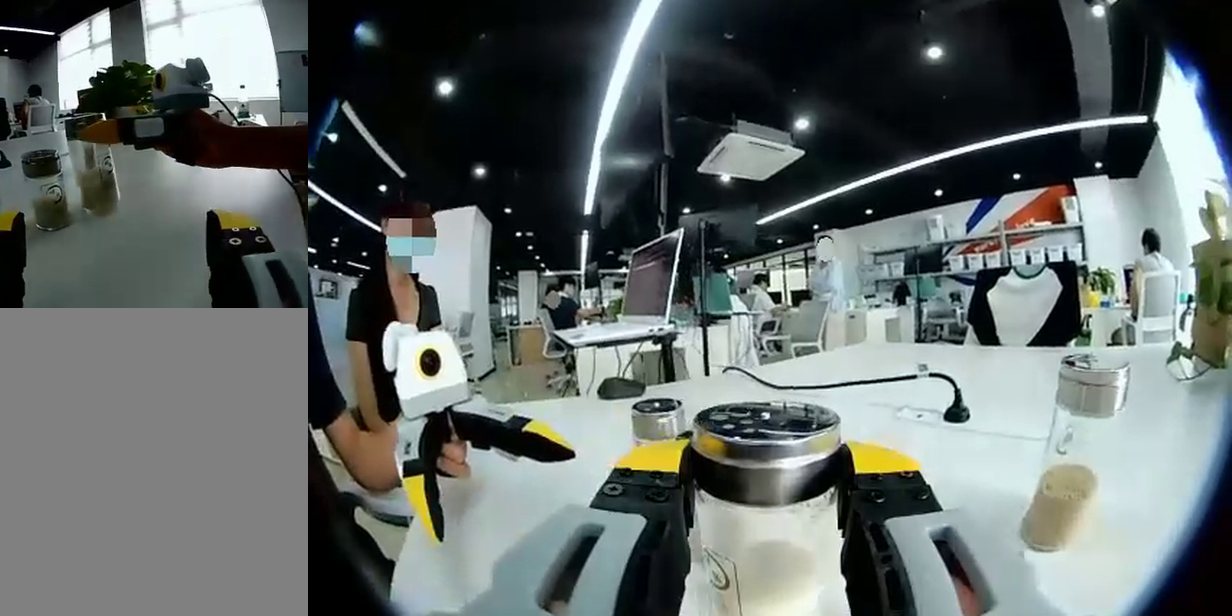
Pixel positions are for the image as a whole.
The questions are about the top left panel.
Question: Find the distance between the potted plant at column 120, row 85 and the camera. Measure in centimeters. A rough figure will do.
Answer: 90 cm

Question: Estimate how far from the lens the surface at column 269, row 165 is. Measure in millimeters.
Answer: 239 mm

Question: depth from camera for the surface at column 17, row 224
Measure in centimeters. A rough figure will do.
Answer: 9 cm

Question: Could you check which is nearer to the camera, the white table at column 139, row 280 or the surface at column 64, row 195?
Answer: the white table at column 139, row 280

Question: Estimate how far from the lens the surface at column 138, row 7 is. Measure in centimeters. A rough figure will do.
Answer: 236 cm

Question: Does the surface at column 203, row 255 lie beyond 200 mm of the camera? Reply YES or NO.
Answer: NO

